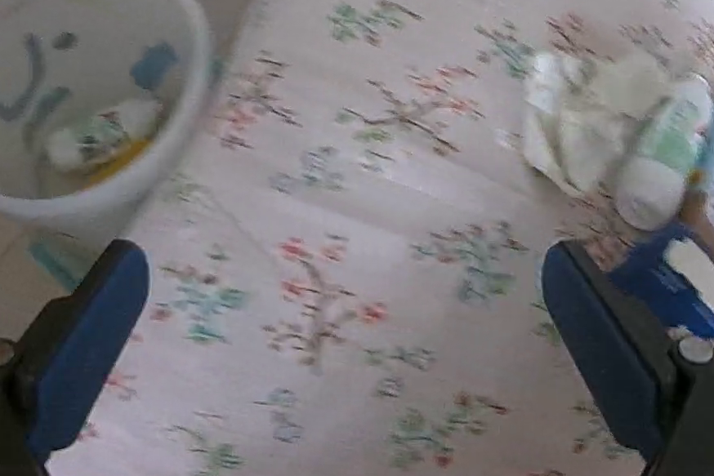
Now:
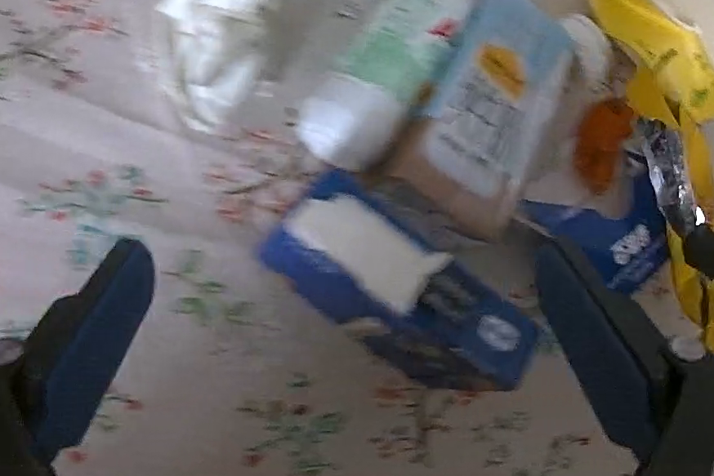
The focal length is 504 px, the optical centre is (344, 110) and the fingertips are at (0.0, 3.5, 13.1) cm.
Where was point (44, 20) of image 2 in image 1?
[413, 95]
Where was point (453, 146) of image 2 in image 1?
out of view
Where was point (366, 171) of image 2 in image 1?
[657, 231]
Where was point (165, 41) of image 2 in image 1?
[537, 127]
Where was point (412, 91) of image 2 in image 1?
[688, 174]
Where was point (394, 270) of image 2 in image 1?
[713, 286]
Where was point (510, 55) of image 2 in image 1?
out of view
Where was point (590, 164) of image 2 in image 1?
out of view
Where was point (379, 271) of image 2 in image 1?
[706, 287]
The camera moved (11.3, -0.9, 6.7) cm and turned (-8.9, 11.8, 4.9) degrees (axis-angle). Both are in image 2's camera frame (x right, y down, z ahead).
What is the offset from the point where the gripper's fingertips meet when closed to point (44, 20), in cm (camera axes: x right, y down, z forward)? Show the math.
Same point in image 1: (413, 95)
Lens distortion: too large to triangulate
Estimated depth ≈ 19.3 cm
Right of the camera ≈ -13.3 cm
Down from the camera ≈ -4.0 cm
Offset = (right, down, depth) − fingertips = (-13.3, -4.0, 19.3) − (0.0, 3.5, 13.1) = (-13.3, -7.5, 6.2) cm
Would the fingertips close on that exact spot? no
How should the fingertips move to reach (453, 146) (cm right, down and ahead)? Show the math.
Same point in image 1: out of view, so can't triangulate
Estimated depth ≈ 18.1 cm
Right of the camera = (x − centre x) × depth / focal length = (453 − 344) × 18.1 / 504 = 3.9 cm
Down from the camera = (y − centre y) × depth / focal length = (146 − 110) × 18.1 / 504 = 1.3 cm
Offset = (right, down, depth) − fingertips = (3.9, 1.3, 18.1) − (0.0, 3.5, 13.1) = (3.9, -2.2, 5.0) cm
Would the fingertips close on that exact spot? no
